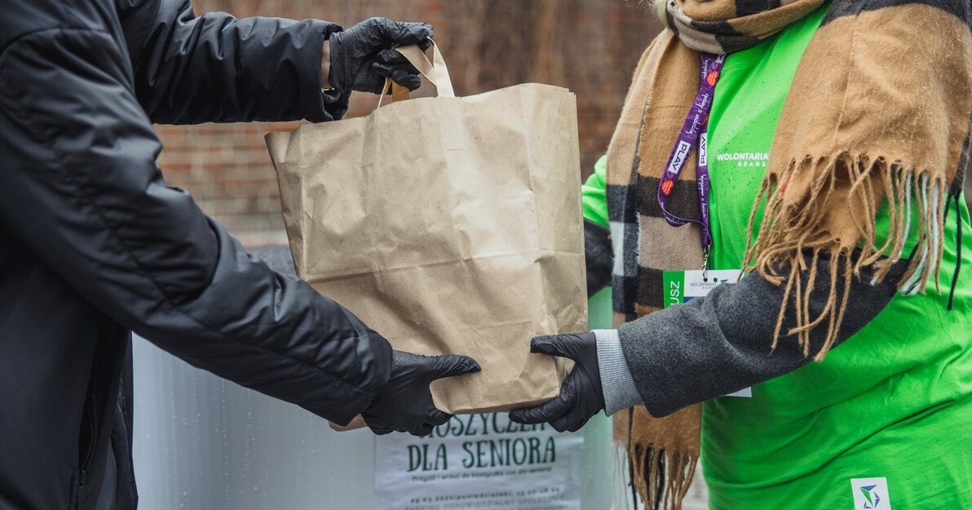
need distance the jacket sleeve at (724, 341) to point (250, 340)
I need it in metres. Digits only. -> 0.50
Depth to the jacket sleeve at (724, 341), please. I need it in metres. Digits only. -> 1.60
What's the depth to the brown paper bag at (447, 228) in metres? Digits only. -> 1.59
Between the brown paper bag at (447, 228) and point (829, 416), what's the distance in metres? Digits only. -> 0.47
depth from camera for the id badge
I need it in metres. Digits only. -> 1.75
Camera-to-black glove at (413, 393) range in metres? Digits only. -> 1.62
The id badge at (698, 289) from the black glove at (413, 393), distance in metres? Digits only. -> 0.37
